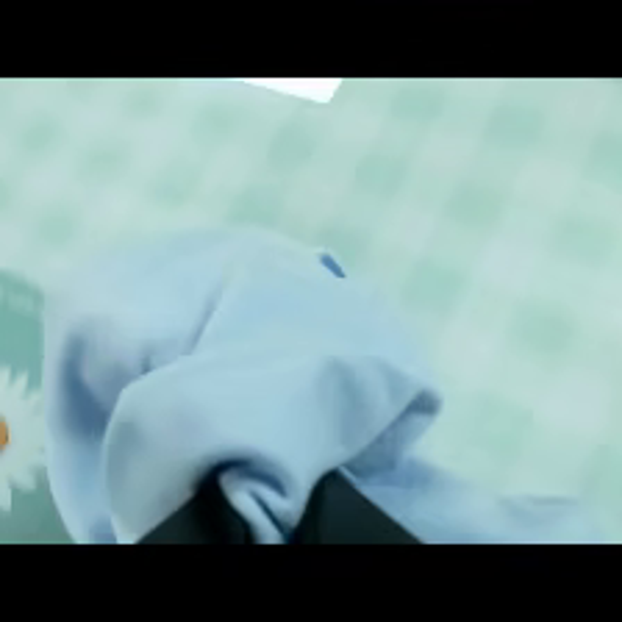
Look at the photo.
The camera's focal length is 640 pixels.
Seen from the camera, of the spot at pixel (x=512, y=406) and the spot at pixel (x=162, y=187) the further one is the spot at pixel (x=162, y=187).
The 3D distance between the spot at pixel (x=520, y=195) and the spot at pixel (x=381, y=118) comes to 4.9 inches.
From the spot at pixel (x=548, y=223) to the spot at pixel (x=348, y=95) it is 7.4 inches.
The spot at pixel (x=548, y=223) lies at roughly 18.0 inches from the camera.
